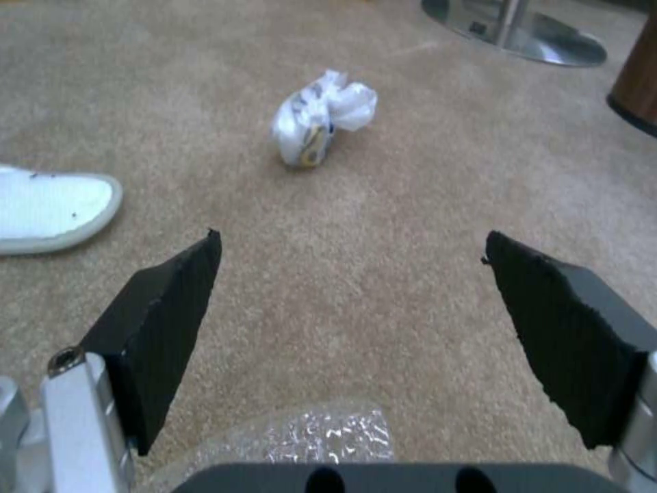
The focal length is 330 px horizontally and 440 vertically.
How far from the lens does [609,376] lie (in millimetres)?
77

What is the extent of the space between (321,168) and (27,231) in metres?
0.316

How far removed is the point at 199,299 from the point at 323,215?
29.6 cm

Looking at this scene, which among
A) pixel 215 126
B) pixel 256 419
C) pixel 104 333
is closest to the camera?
pixel 104 333

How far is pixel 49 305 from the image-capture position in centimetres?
28.1

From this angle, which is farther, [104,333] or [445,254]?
[445,254]

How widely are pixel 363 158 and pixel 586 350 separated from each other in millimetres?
413

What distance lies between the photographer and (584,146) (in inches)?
22.58

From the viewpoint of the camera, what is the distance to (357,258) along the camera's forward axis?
36.2cm

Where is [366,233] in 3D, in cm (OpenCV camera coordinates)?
(4.2, -1.0, 38.8)

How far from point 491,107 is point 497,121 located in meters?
0.046

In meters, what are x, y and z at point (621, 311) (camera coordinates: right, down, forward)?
(0.073, 0.012, 0.082)

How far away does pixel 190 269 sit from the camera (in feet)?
0.329

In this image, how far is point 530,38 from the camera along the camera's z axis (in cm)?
94.9

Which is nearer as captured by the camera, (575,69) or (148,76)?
(148,76)

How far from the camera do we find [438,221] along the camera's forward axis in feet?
1.359

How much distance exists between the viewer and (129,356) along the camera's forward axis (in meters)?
0.071

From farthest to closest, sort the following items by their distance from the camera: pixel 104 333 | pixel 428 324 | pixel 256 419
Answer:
pixel 428 324 → pixel 256 419 → pixel 104 333

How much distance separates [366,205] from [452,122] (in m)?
0.262

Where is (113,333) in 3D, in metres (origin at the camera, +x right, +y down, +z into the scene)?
(-0.049, 0.015, 0.075)

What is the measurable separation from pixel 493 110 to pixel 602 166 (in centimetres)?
18.8

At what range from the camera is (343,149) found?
0.489 m
